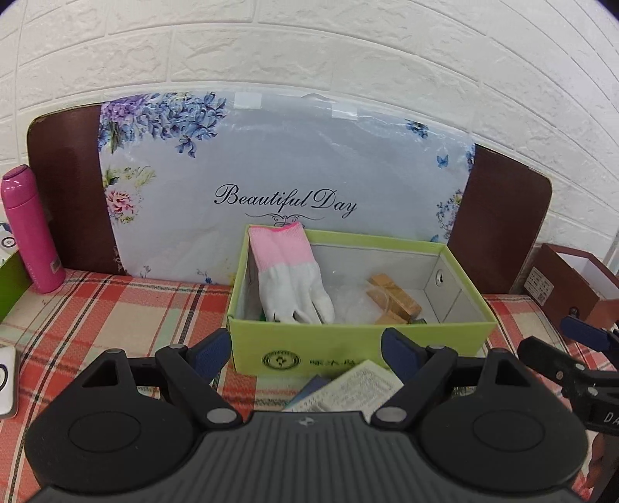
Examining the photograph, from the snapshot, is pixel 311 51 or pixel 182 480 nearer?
pixel 182 480

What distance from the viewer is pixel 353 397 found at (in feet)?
0.74

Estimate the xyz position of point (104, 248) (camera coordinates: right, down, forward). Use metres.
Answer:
(-0.301, -0.020, 0.356)

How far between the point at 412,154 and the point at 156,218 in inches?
13.24

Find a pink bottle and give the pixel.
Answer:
(29, 232)

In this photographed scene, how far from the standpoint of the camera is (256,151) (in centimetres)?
30.5

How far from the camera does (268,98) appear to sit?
279 millimetres

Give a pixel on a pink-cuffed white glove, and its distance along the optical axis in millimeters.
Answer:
[295,279], 328 millimeters

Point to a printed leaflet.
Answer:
(348, 389)

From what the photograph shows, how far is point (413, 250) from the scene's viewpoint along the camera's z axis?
15.21 inches

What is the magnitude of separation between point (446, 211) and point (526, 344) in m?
0.26

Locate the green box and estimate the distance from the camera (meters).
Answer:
(360,348), 0.258 meters

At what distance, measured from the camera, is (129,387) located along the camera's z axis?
0.07m

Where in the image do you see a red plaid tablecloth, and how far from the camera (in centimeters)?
(116,310), 31.9 centimeters

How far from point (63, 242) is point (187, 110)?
30.3 cm

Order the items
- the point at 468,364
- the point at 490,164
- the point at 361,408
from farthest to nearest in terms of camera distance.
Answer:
the point at 490,164 → the point at 361,408 → the point at 468,364

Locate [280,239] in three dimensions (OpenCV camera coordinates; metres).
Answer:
(-0.031, -0.027, 0.350)

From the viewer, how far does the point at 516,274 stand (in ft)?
1.47

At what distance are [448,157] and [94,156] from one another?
18.09 inches

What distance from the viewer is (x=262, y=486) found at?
4.0cm

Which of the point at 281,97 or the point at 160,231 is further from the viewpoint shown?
the point at 160,231

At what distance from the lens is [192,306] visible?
350 mm
